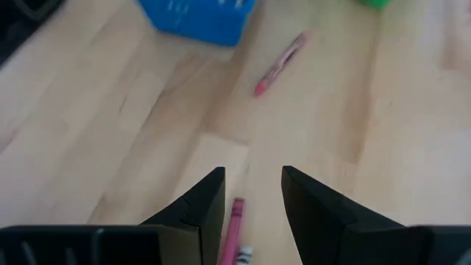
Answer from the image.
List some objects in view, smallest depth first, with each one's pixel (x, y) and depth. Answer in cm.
1. pink crayon: [230, 248]; 16.7 cm
2. blue plastic container: [221, 22]; 20.8 cm
3. red crayon: [269, 77]; 22.7 cm

